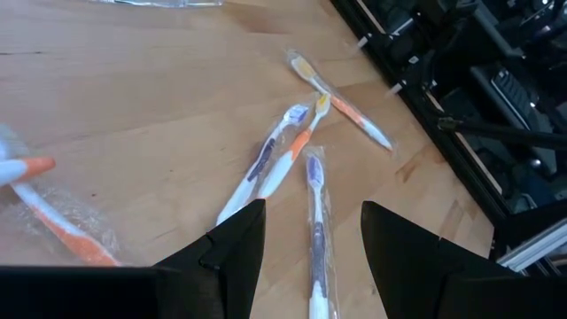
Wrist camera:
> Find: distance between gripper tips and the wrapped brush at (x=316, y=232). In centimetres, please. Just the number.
14.4
